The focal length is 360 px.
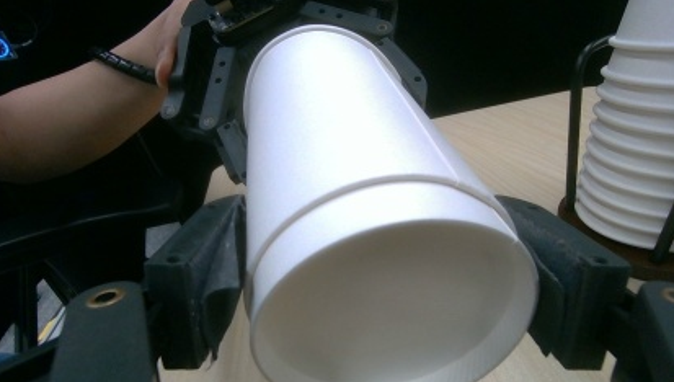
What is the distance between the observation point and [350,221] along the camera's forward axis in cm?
7.2

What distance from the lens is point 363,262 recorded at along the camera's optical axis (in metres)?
0.076

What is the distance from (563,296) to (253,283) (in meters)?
0.062

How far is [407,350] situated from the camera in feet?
0.315

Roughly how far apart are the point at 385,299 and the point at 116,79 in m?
0.307

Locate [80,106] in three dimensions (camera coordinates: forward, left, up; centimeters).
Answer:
(30.7, 22.4, 7.3)

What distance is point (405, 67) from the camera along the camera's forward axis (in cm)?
16.2

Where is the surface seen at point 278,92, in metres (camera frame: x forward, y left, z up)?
(0.119, 0.020, 0.033)

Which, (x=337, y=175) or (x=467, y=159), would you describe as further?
(x=467, y=159)

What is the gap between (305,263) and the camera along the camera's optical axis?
72mm

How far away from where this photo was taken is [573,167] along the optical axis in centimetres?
25.0

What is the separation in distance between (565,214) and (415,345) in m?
0.223

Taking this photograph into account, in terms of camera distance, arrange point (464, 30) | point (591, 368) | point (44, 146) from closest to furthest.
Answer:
1. point (591, 368)
2. point (44, 146)
3. point (464, 30)

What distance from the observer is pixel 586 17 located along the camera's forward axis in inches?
44.55

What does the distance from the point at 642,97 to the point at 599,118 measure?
0.029 meters

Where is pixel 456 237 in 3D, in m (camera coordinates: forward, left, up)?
(0.063, -0.021, -0.008)

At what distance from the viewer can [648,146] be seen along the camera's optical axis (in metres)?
0.196

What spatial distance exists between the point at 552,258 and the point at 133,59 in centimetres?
31.4

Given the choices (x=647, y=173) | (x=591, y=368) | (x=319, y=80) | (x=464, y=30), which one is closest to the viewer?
(x=591, y=368)

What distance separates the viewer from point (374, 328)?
3.53 inches

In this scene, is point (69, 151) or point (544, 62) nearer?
point (69, 151)

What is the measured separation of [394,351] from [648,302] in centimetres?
5.8

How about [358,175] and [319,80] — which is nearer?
[358,175]
